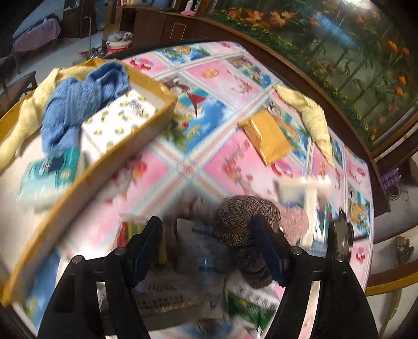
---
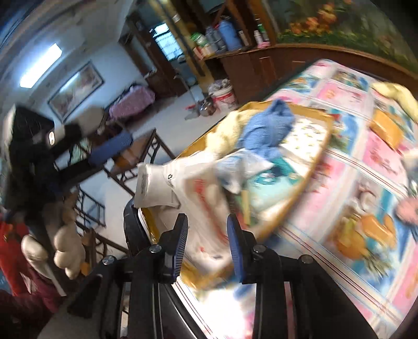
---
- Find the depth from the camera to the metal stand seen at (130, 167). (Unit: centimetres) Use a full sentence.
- The depth of the metal stand seen at (130, 167) is 104.4cm.
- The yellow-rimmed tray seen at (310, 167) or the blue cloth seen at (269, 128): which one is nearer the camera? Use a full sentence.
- Comparing the yellow-rimmed tray seen at (310, 167) with the blue cloth seen at (269, 128), the nearer to the camera is the yellow-rimmed tray.
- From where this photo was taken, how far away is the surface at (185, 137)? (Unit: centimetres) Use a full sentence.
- From the lens, the surface at (185, 137) is about 190.6cm away.
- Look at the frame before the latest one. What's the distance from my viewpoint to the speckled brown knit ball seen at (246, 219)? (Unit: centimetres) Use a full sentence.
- The scene depth at the speckled brown knit ball seen at (246, 219) is 11.4cm.
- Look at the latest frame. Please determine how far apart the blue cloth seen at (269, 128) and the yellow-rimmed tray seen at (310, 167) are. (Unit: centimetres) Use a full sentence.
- In the real scene, the blue cloth seen at (269, 128) and the yellow-rimmed tray seen at (310, 167) are separated by 8.5cm, point to point.
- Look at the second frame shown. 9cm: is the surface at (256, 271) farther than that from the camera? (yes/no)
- no
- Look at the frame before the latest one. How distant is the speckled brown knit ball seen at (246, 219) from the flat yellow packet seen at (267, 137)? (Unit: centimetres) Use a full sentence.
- The Euclidean distance from the flat yellow packet seen at (267, 137) to the speckled brown knit ball seen at (246, 219) measures 13.1cm.
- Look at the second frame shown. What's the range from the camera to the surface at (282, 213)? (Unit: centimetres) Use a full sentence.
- The surface at (282, 213) sits 12.8cm from the camera.
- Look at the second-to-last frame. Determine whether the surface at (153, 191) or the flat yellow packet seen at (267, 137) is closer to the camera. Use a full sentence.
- Between the surface at (153, 191) and the flat yellow packet seen at (267, 137), the one that comes first in depth is the surface at (153, 191).
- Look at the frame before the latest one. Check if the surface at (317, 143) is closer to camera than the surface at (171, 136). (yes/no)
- no
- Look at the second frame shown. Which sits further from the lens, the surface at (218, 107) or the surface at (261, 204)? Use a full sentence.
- For the surface at (261, 204) versus the surface at (218, 107), the deeper object is the surface at (218, 107).
